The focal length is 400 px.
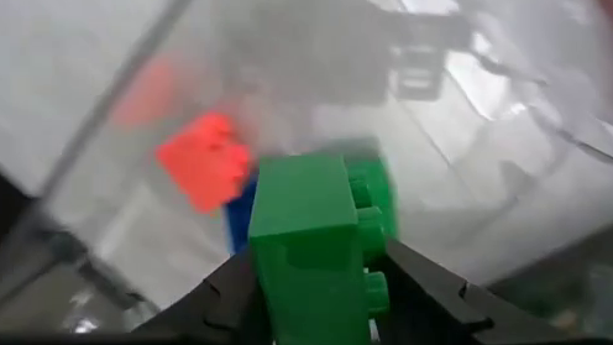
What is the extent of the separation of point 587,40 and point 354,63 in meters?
0.092

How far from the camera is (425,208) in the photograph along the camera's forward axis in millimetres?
197

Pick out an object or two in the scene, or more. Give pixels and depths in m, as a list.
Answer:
- orange-red block [203,160]: 0.154 m
- small green block [319,251]: 0.076 m

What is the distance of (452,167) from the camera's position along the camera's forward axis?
188mm

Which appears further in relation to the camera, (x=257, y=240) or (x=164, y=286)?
(x=164, y=286)

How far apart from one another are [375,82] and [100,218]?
15.5 centimetres

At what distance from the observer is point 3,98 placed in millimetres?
180

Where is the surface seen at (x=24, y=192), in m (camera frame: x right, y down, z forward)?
(-0.147, 0.010, 0.201)

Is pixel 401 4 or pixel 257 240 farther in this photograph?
pixel 401 4

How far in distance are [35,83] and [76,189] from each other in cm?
5.5

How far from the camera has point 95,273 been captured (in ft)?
0.719

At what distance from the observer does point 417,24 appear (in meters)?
0.163

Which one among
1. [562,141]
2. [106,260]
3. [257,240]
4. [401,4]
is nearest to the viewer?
[257,240]

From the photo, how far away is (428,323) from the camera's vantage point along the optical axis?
75mm

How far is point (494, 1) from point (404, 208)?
9.5 cm

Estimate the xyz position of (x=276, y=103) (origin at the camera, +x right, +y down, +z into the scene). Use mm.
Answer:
(-14, -30, 178)

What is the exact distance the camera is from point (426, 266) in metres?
0.083

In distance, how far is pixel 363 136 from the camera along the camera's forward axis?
18.3 cm
